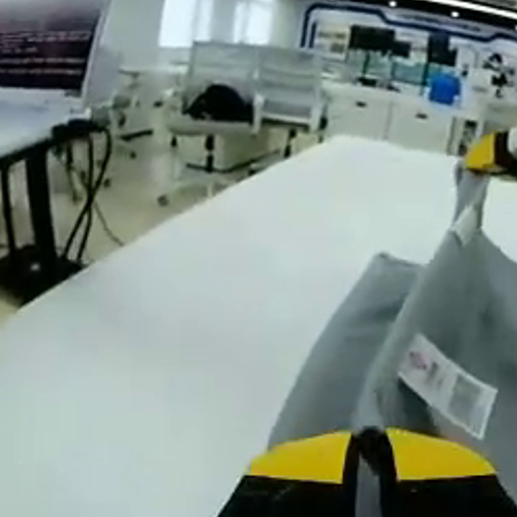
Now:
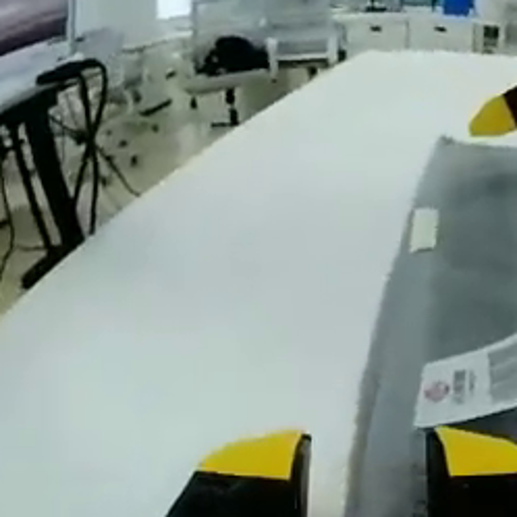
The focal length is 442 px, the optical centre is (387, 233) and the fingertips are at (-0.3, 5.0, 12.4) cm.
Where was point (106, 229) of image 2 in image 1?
[94, 271]
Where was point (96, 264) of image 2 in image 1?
[83, 302]
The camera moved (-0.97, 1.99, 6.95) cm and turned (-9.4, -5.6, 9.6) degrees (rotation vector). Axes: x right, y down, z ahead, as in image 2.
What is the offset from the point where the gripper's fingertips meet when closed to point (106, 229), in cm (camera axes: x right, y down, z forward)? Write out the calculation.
Same point in image 1: (94, 271)
Lens distortion: too large to triangulate
Depth by eye ≈ 28.5 cm
Right of the camera ≈ -21.2 cm
Down from the camera ≈ -0.3 cm
Offset = (right, down, depth) - fingertips = (-21.2, -0.3, 28.5) - (-0.3, 5.0, 12.4) = (-20.9, -5.3, 16.1) cm
Would the fingertips close on that exact spot? no
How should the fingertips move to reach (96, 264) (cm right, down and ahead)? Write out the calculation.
Same point in image 1: (83, 302)
Lens distortion: too large to triangulate
Depth by eye ≈ 24.5 cm
Right of the camera ≈ -19.2 cm
Down from the camera ≈ 2.1 cm
Offset = (right, down, depth) - fingertips = (-19.2, 2.1, 24.5) - (-0.3, 5.0, 12.4) = (-18.9, -2.9, 12.1) cm
Would the fingertips close on that exact spot? no
